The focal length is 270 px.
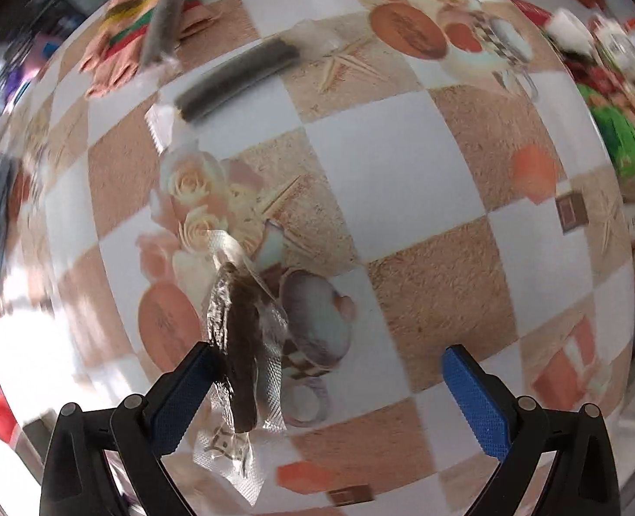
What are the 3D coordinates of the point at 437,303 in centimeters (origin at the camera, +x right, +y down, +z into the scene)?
(5.6, 2.1, 11.4)

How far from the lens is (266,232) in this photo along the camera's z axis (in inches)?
4.59

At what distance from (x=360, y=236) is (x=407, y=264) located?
0.98 inches

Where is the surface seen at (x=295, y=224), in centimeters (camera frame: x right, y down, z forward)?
(-1.0, -1.5, 11.6)

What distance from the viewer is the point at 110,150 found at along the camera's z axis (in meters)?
0.120

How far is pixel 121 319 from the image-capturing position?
12.1 centimetres

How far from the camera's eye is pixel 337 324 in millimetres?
116

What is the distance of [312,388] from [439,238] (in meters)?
0.093

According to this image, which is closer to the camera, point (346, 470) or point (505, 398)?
point (505, 398)

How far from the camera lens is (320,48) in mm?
114

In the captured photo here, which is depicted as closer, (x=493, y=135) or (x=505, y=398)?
(x=505, y=398)

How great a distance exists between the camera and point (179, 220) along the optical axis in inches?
4.66

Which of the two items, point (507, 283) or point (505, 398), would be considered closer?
point (505, 398)

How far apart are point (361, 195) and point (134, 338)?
0.144 meters

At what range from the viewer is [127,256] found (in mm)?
120

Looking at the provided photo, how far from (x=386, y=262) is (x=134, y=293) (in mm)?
132

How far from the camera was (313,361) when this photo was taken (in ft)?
0.381
